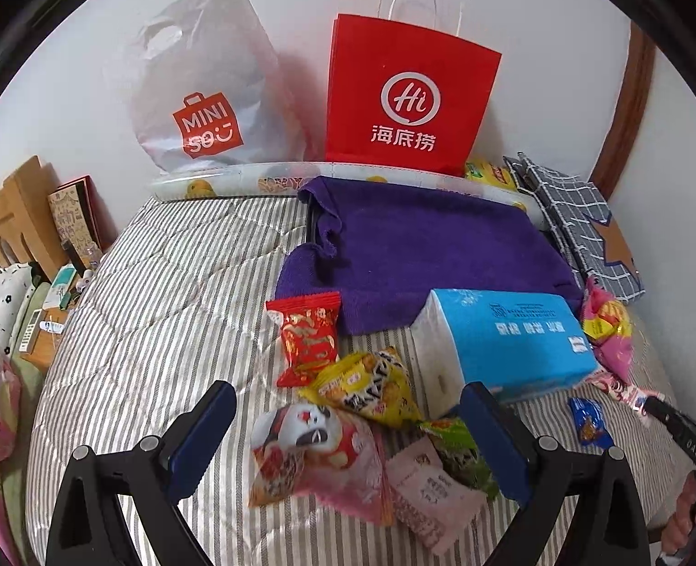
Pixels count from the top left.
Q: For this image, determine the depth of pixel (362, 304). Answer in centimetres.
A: 21.5 centimetres
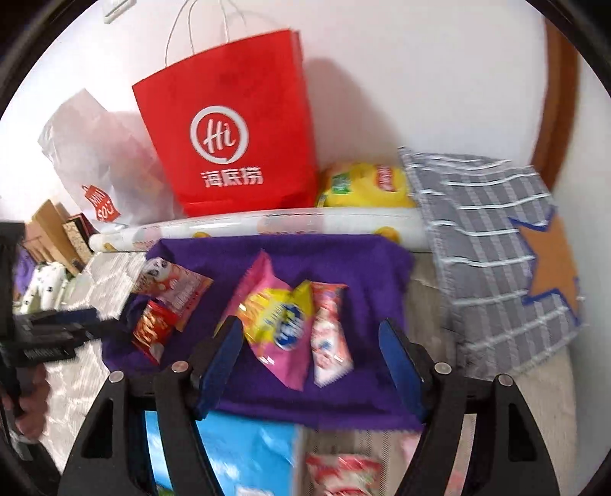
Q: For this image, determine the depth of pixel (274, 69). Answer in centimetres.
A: 18.0 centimetres
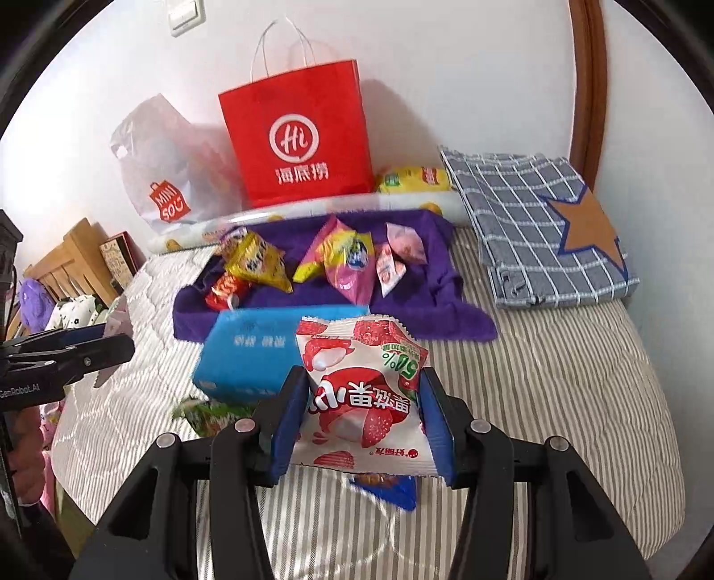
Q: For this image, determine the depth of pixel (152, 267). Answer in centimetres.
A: 45.9 centimetres
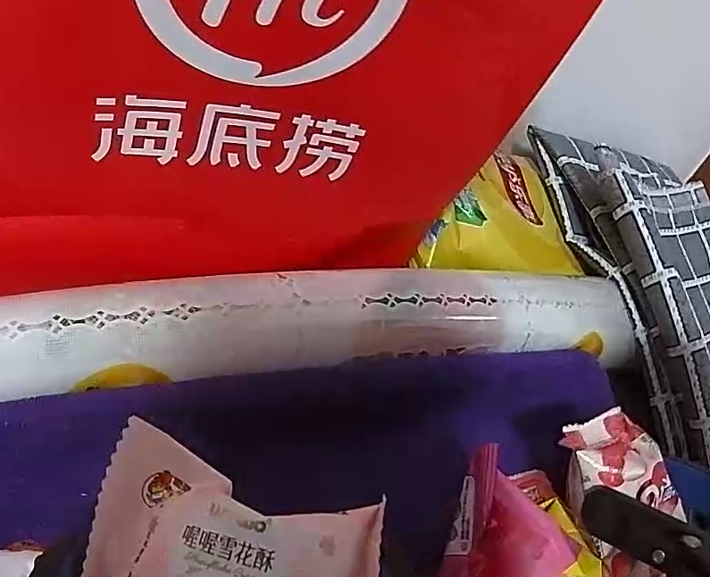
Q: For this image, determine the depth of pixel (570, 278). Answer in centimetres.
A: 30.7 centimetres
